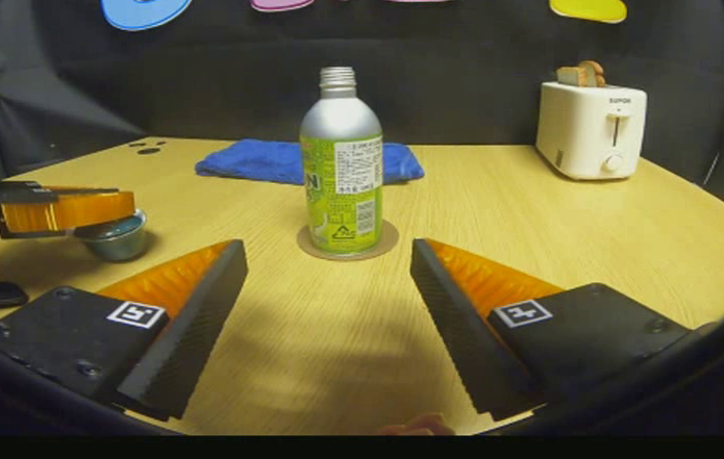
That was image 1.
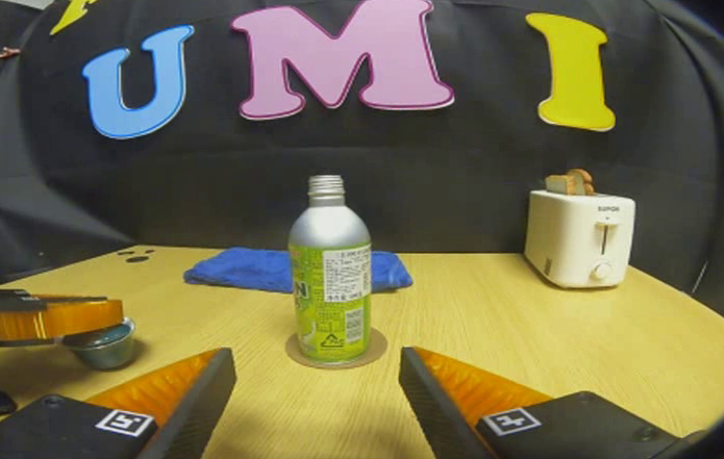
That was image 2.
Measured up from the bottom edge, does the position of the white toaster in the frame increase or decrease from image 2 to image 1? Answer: Increase
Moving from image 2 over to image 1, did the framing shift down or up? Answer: Down
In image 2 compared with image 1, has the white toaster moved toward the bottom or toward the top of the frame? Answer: Toward the bottom
